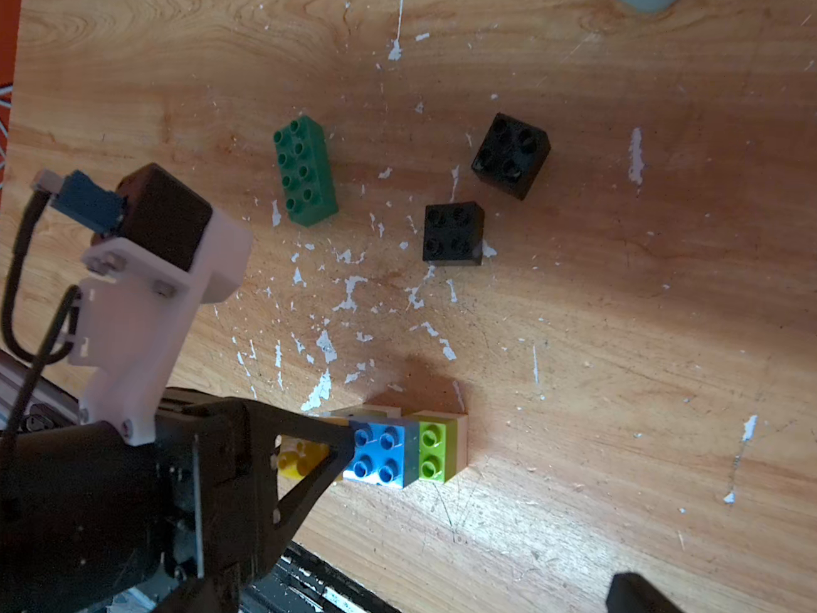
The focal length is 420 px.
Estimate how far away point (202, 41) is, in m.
0.38
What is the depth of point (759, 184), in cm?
20.2
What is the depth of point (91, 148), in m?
0.46
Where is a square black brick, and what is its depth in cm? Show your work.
Pixel: (513, 151)
Endpoints: (483, 140), (540, 169)
Size in pixels = √((540 - 483)² + (169 - 140)²) = 64 px
Physical size ≈ 3.6 cm
Depth = focal length · physical size / size in pixels = 420 · 3.6 / 64 = 23.6 cm
